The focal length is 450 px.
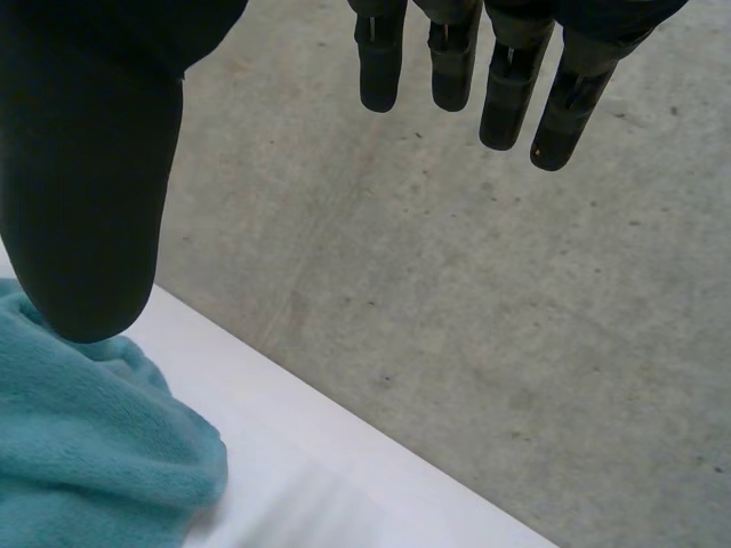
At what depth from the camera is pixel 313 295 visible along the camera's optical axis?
0.723m

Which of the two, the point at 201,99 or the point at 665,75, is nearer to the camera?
the point at 665,75

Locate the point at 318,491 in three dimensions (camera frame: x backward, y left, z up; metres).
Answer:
(-0.525, 0.051, -0.260)

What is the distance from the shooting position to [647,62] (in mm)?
590

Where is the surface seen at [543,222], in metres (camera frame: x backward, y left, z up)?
(-0.630, -0.255, 0.068)

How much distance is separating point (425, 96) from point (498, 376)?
1.396 ft

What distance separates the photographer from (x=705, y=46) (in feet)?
1.878

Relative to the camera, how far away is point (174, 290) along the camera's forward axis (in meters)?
0.790

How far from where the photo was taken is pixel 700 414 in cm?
58.5

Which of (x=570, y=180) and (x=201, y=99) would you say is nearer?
(x=570, y=180)

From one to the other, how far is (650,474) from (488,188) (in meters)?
0.447

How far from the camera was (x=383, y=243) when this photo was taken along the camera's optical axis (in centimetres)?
69.1

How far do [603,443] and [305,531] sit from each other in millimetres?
422

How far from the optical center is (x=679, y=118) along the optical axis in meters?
0.582

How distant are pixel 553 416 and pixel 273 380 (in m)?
0.410

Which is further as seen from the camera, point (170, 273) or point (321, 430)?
point (170, 273)

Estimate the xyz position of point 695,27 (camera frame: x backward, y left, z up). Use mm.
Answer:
(-575, -430, 312)

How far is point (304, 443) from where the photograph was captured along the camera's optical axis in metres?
0.589

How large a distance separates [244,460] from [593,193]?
0.565 meters

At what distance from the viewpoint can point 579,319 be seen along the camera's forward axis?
62.1 centimetres

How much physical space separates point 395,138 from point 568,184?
25.5cm
